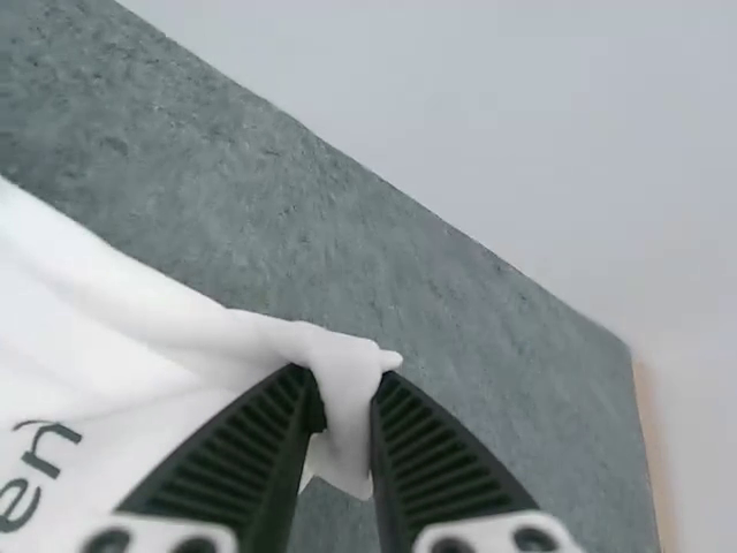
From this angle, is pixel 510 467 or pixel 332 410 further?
pixel 510 467

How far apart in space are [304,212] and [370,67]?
4.01 inches

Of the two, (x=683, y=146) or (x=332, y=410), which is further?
(x=683, y=146)

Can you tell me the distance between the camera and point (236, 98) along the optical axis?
0.335 m

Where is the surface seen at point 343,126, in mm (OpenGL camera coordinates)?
(-25, 106, -365)

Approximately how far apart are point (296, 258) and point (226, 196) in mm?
53

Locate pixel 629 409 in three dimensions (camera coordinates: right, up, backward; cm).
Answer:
(22.5, -11.9, -47.1)

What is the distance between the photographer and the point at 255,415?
10.3 centimetres

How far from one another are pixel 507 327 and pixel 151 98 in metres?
0.292

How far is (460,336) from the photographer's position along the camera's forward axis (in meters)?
0.370

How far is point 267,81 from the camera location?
0.346m

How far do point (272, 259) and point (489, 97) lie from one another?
175 mm

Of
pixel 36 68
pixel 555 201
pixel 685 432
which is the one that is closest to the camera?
pixel 36 68

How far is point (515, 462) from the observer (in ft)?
1.156

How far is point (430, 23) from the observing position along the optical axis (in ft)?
1.005

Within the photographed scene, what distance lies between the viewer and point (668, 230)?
1.331ft

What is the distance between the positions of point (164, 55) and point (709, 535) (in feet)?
1.736

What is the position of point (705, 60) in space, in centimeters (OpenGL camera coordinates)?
(18.6, 12.4, -29.8)

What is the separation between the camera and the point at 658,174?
365 millimetres

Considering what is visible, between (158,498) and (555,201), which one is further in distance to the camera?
(555,201)

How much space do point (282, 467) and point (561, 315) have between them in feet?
1.364

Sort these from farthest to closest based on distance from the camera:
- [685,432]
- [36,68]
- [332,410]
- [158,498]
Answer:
[685,432]
[36,68]
[332,410]
[158,498]

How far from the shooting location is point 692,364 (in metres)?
0.484
